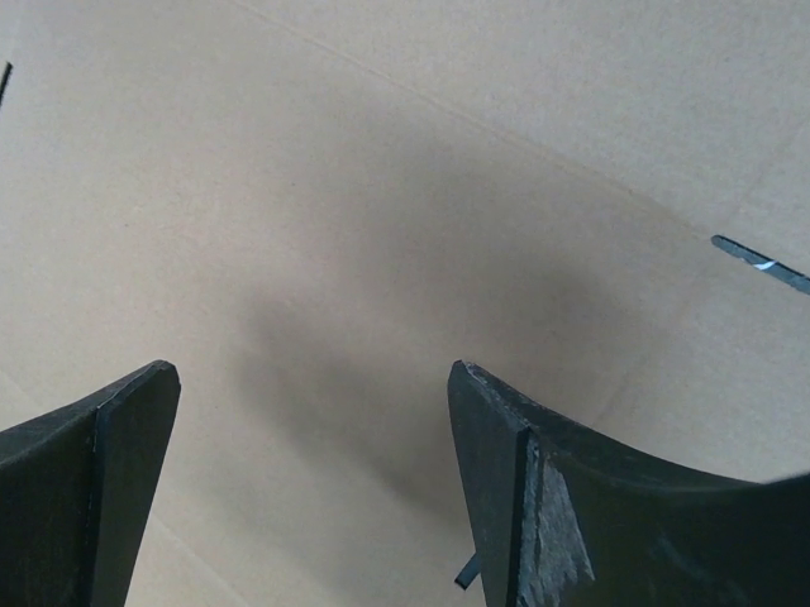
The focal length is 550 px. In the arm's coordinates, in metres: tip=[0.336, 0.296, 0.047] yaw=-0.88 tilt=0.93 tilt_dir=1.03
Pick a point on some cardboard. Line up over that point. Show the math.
Cardboard: pixel (315, 199)
Going straight down, the gripper lands at: (351, 361)
Gap right in the picture: about -0.011 m
Gap up in the picture: about 0.054 m
Picture right, in the arm's axes = (cos(yaw), sin(yaw)) = (cos(-0.88), sin(-0.88)) = (0.637, -0.771)
Picture up, in the arm's axes = (-sin(yaw), cos(yaw)) = (0.771, 0.637)
Move = gap right * picture right + gap up * picture up = -0.011 * (0.637, -0.771) + 0.054 * (0.771, 0.637) = (0.035, 0.043) m
New position = tip + move = (0.336, 0.296) + (0.035, 0.043) = (0.371, 0.339) m
Length of the move = sqrt(0.035^2 + 0.043^2) = 0.055 m
Lined up before the move (within 0.02 m)? 0.055 >= 0.02, so no
